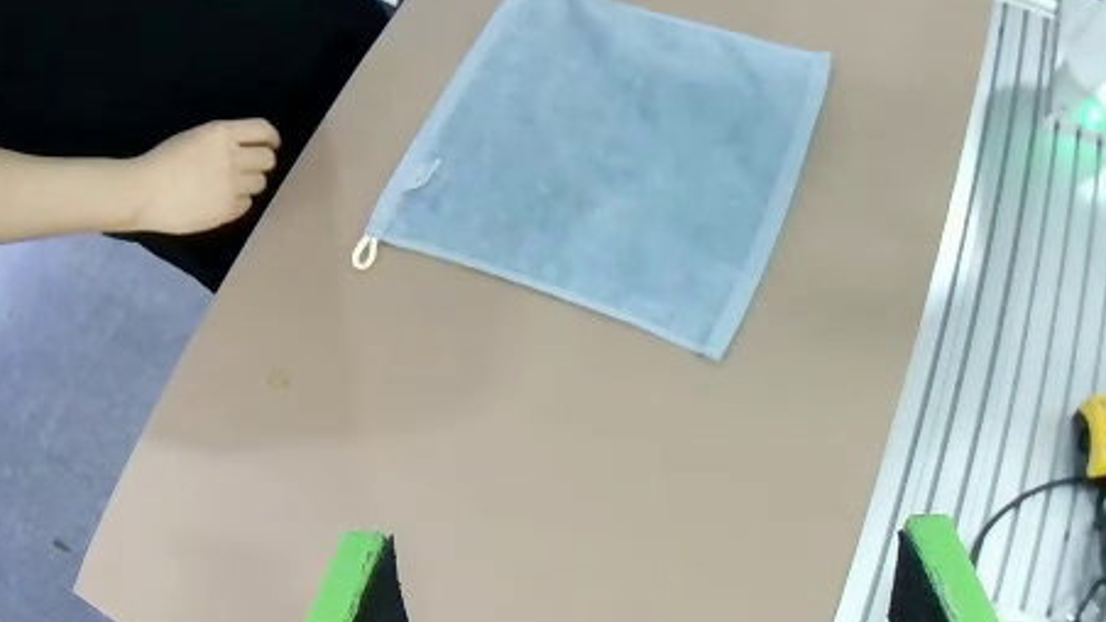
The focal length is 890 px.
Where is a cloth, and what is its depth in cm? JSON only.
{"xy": [610, 153], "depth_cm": 81.2}
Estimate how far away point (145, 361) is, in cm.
168.2
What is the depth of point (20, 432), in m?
1.611
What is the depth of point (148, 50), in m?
0.670
